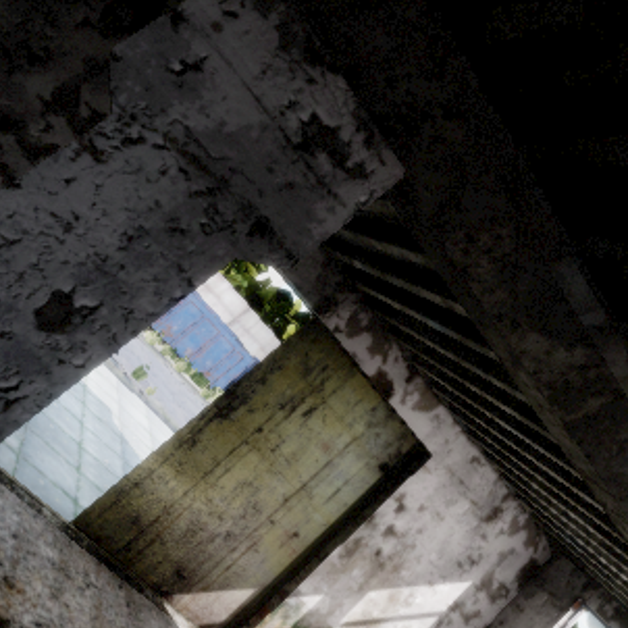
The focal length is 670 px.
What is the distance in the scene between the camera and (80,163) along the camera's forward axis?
2.05m

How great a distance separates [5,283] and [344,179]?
1034 millimetres

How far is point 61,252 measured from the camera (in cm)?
209

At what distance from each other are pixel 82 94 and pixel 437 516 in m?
7.48

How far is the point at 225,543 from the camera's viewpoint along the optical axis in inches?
381

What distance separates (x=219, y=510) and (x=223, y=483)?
1.25ft

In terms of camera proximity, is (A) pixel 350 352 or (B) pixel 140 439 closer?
(A) pixel 350 352

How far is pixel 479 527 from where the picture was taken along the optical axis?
10.5 meters

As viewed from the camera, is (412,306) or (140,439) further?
(140,439)

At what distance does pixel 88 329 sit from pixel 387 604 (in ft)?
30.9

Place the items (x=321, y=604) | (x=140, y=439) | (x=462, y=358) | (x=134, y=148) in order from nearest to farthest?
(x=134, y=148) → (x=462, y=358) → (x=321, y=604) → (x=140, y=439)

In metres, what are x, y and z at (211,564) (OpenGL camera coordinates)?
(-1.29, -3.36, -9.70)

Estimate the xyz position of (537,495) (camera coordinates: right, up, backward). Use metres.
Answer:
(3.06, -2.47, -8.79)

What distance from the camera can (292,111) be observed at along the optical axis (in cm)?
216

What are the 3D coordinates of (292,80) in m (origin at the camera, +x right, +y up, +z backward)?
(-0.06, 0.75, -2.14)

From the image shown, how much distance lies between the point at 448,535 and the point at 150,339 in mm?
18324

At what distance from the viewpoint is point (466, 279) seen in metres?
2.62

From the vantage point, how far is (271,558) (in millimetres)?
9932

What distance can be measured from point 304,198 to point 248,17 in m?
0.58

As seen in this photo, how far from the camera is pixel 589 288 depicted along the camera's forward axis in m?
2.57

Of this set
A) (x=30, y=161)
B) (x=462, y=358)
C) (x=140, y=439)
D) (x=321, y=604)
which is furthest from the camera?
(x=140, y=439)

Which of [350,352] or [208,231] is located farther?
[350,352]

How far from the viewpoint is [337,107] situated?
7.22ft
